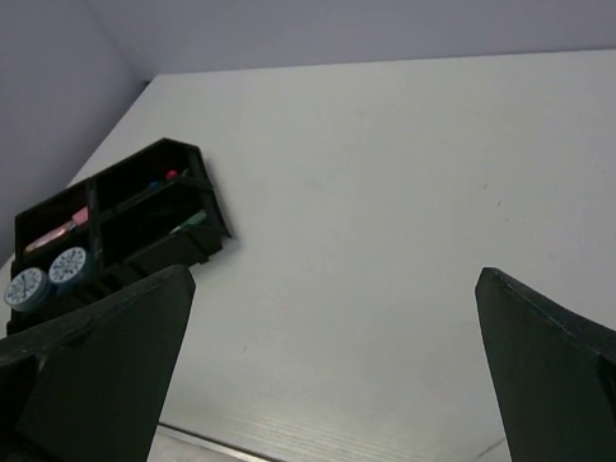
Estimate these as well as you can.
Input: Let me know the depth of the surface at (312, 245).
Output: Depth: 710 mm.
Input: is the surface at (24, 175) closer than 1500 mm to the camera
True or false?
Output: true
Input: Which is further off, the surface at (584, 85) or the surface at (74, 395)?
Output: The surface at (584, 85), I'd say.
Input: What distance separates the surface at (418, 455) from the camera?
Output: About 497 mm.
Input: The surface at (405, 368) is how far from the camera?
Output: Maybe 554 mm.
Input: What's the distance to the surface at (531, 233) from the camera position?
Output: About 595 mm from the camera.
